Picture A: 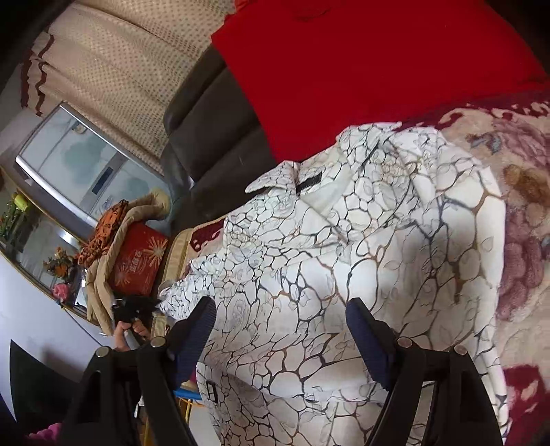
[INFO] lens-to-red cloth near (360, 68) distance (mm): 255
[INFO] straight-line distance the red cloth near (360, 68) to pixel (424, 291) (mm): 359
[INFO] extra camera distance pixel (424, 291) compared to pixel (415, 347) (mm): 65
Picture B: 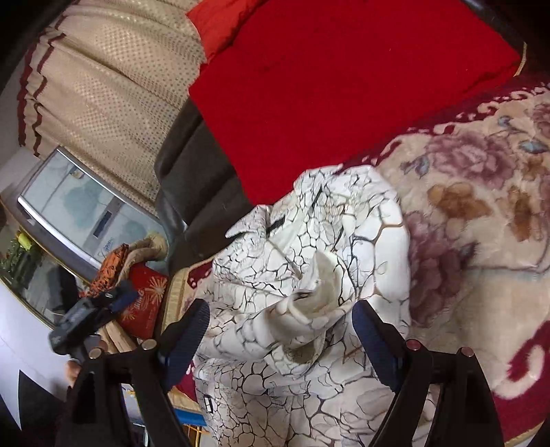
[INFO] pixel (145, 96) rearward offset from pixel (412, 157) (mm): 403
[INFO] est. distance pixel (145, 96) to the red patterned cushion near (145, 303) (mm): 874
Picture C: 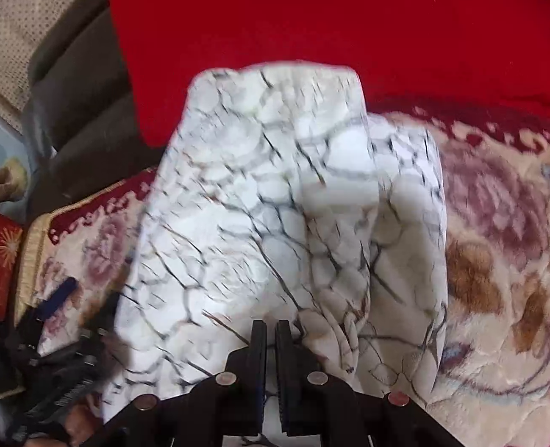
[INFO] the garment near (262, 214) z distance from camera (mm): 162
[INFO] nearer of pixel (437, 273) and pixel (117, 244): pixel (437, 273)
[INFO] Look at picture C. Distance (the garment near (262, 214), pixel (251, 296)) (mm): 54
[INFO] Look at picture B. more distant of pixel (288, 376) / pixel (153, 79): pixel (153, 79)
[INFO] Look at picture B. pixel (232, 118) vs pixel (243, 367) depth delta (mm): 222
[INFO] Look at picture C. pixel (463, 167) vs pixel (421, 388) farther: pixel (463, 167)
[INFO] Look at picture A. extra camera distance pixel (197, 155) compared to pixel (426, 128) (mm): 483
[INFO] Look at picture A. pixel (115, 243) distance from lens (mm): 527
